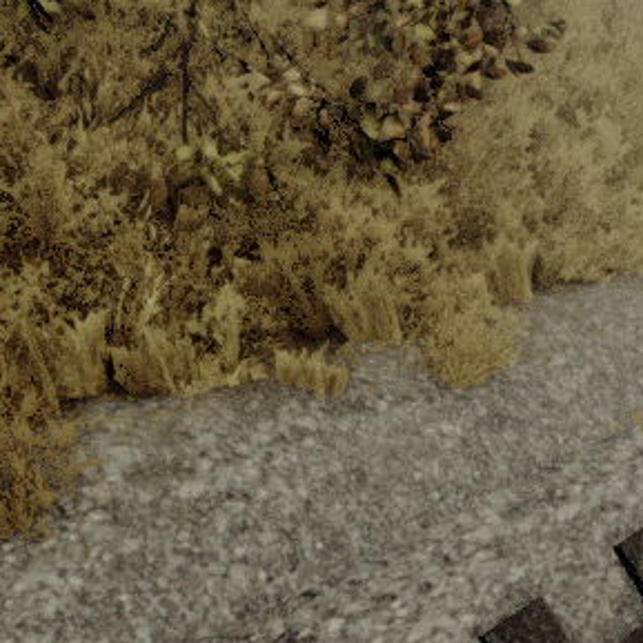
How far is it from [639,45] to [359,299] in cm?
537

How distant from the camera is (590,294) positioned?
505 cm

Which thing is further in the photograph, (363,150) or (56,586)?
(363,150)

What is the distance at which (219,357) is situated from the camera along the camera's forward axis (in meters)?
3.70

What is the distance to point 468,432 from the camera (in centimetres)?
379

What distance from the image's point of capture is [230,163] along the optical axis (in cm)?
439

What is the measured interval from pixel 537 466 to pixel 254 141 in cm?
270

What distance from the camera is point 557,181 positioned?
19.0ft

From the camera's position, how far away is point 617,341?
4.72m

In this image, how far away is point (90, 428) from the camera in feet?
10.9

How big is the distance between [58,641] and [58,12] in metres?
3.32

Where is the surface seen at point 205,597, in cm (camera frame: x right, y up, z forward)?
(-46, -113, 285)

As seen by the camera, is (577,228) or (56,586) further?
(577,228)

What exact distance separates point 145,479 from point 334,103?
2.82 metres

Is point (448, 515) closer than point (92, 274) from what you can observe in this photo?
Yes

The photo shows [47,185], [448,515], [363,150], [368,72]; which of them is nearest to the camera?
[448,515]

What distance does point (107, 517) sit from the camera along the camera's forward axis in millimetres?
2952

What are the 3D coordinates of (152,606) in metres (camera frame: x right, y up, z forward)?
(-0.65, -1.12, 2.77)

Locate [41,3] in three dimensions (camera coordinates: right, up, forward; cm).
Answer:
(-139, 158, 437)

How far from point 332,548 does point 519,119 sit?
4214mm

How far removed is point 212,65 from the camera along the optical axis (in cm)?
504

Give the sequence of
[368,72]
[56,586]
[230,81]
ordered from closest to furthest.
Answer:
[56,586], [230,81], [368,72]

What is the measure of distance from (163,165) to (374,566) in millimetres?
2770
